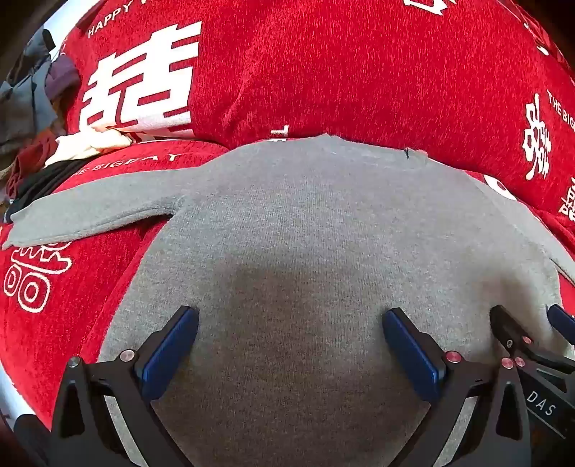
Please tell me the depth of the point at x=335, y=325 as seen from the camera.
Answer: 11.2 cm
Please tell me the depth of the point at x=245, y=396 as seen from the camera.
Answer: 8.6 cm
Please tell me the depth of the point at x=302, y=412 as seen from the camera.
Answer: 8.1 cm
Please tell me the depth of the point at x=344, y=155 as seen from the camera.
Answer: 27.1 cm
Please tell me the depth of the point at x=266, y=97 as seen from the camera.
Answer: 29.5 cm
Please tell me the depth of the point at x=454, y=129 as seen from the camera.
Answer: 25.8 cm
